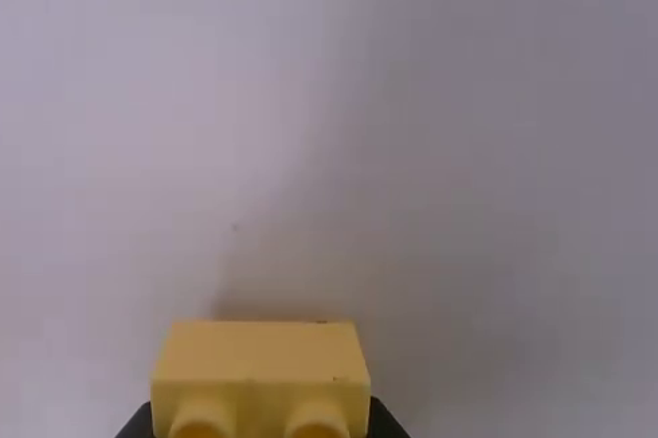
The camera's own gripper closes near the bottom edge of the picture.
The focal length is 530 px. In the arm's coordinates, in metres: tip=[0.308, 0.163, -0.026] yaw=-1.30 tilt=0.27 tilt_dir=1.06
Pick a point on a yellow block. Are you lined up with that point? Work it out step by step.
Yellow block: pixel (262, 359)
Going straight down, the gripper lands at: (263, 430)
Offset right in the image ~ 0.002 m
Offset up in the image ~ 0.019 m
Image right, in the arm's axes = (cos(yaw), sin(yaw)) = (cos(-1.30), sin(-1.30)) = (0.267, -0.964)
Image up, in the arm's axes = (-sin(yaw), cos(yaw)) = (0.964, 0.267)
Move = offset right * image right + offset up * image up = 0.002 * (0.267, -0.964) + 0.019 * (0.964, 0.267) = (0.019, 0.003) m
New position = tip + move = (0.308, 0.163) + (0.019, 0.003) = (0.327, 0.166) m
Length of the move = sqrt(0.019**2 + 0.003**2) = 0.019 m
Lined up (within 0.02 m)? 0.019 < 0.02, so yes
